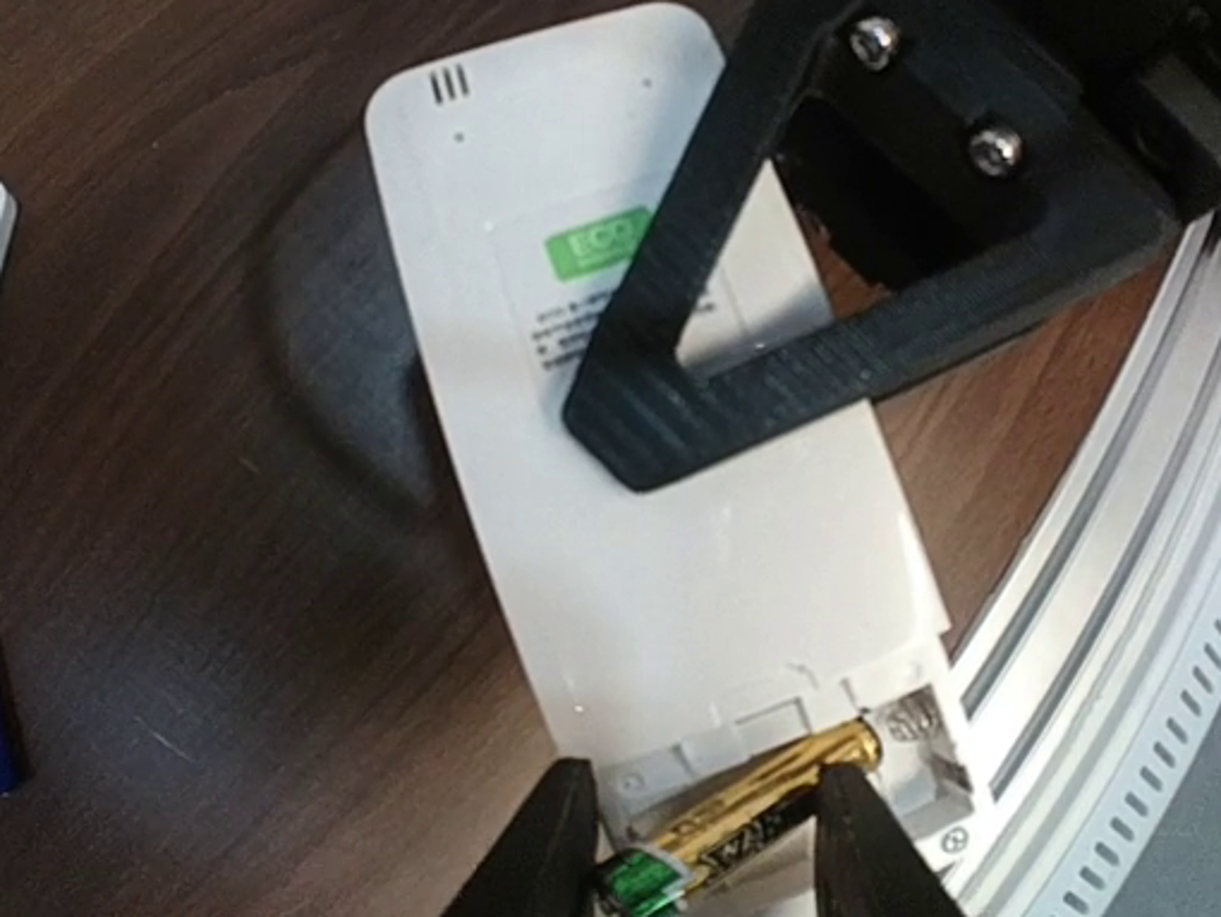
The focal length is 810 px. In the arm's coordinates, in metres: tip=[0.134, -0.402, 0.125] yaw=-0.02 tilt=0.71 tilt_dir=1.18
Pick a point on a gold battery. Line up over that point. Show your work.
Gold battery: pixel (738, 815)
Going straight down, the gripper lands at: (706, 796)
Gap right in the picture ≈ 0.003 m
Gap up in the picture ≈ -0.003 m
Picture right, in the arm's axes = (cos(yaw), sin(yaw)) = (cos(-0.02), sin(-0.02)) = (1.000, -0.020)
Picture up, in the arm's axes = (-sin(yaw), cos(yaw)) = (0.020, 1.000)
Move = gap right * picture right + gap up * picture up = 0.003 * (1.000, -0.020) + (-0.003) * (0.020, 1.000) = (0.003, -0.003) m
New position = tip + move = (0.134, -0.402) + (0.003, -0.003) = (0.137, -0.405) m
Distance to move = sqrt(0.003^2 + (-0.003)^2) = 0.004 m
Lined up before moving (within 0.02 m)? 0.004 < 0.02, so yes
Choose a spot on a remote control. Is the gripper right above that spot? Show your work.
Remote control: pixel (702, 571)
Going straight down, the gripper lands at: (706, 796)
Gap right in the picture ≈ -0.002 m
Gap up in the picture ≈ 0.029 m
Picture right, in the arm's axes = (cos(yaw), sin(yaw)) = (cos(-0.02), sin(-0.02)) = (1.000, -0.020)
Picture up, in the arm's axes = (-sin(yaw), cos(yaw)) = (0.020, 1.000)
Move = gap right * picture right + gap up * picture up = -0.002 * (1.000, -0.020) + 0.029 * (0.020, 1.000) = (-0.001, 0.029) m
New position = tip + move = (0.134, -0.402) + (-0.001, 0.029) = (0.133, -0.373) m
Distance to move = sqrt((-0.001)^2 + 0.029^2) = 0.029 m
Lined up (within 0.02 m)? 0.029 >= 0.02, so no
